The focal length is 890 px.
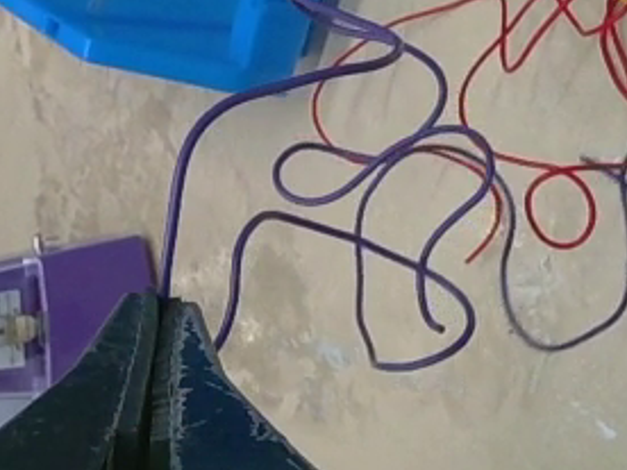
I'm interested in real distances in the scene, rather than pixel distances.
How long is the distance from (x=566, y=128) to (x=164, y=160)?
245 mm

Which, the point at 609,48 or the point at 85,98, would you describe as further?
the point at 85,98

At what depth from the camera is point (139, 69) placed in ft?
1.203

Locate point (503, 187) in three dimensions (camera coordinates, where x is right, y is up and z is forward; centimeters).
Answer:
(7.4, 1.9, 36.1)

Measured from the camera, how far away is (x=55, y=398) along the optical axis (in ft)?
0.323

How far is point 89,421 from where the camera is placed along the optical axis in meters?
0.092

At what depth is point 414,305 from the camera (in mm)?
395

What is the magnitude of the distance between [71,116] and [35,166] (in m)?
0.062

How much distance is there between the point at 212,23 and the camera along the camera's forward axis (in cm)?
44.5

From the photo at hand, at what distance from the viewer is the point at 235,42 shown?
37.9 centimetres

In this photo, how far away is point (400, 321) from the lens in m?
0.400

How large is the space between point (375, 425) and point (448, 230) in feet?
0.326

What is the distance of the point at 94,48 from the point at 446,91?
148mm

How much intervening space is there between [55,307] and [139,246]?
2.47 inches

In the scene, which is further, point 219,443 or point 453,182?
point 453,182

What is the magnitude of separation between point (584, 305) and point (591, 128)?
65mm

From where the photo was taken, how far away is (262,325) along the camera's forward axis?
18.18 inches

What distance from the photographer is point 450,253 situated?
1.248 feet

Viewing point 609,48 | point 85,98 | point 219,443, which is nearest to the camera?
point 219,443

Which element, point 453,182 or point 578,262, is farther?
point 453,182

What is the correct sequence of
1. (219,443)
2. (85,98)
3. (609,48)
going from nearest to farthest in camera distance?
(219,443) → (609,48) → (85,98)

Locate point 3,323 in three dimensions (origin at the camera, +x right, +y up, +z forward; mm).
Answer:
(-170, -49, 474)

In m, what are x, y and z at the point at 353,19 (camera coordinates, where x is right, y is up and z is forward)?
(0.017, 0.097, 0.398)
